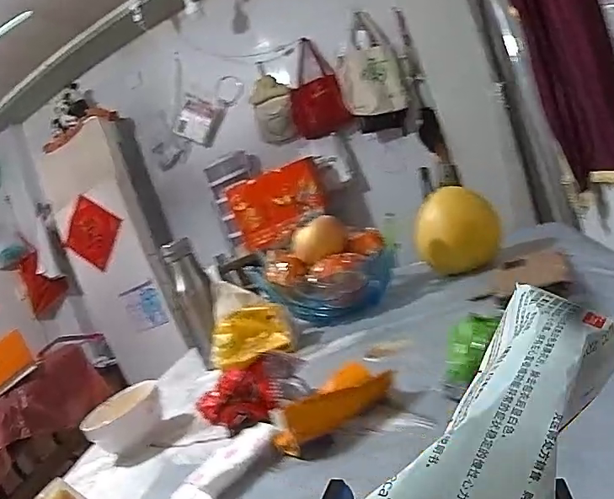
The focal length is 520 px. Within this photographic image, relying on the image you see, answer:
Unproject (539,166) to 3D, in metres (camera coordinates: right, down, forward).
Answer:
(1.055, -0.424, 2.248)

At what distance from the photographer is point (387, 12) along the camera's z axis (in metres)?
2.498

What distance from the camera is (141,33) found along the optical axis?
2756 millimetres

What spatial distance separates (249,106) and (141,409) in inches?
93.38

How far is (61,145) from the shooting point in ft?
8.823

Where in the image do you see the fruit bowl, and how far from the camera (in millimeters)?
(329,281), 771 millimeters

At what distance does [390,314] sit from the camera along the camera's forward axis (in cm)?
71.4

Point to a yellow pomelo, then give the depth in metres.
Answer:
(456, 229), 0.741 metres

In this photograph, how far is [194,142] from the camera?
9.309 feet

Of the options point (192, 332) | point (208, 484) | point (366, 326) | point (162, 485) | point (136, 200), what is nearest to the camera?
point (208, 484)

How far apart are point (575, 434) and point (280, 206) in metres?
2.227

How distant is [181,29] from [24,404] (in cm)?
206.7

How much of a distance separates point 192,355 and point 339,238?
0.402 metres

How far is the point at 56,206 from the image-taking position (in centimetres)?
276.2

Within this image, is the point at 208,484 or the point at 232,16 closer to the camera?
the point at 208,484

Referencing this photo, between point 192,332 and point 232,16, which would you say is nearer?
point 192,332

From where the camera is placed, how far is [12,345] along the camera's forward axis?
1.777 meters

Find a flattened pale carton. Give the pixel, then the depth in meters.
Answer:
(504, 446), 0.104 meters

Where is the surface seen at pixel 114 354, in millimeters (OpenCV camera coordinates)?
(-1176, 554, 2923)

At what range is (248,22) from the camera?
2669 millimetres
